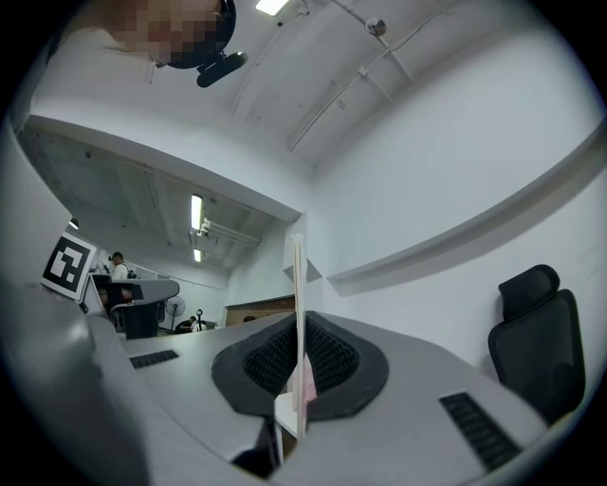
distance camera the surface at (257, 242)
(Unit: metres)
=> 3.330 m or so.
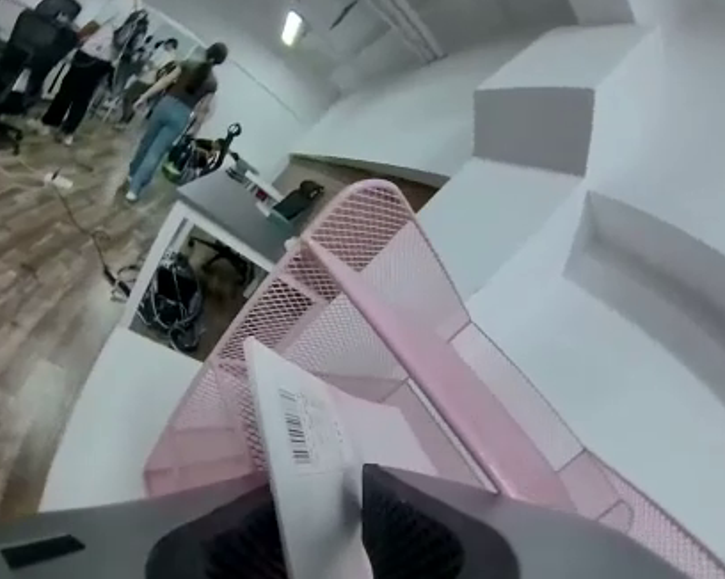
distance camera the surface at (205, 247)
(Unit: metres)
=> 2.362 m or so.
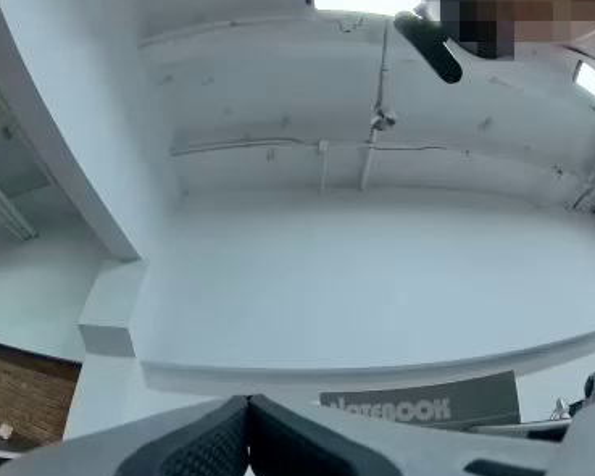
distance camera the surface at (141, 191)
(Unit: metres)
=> 1.487 m or so.
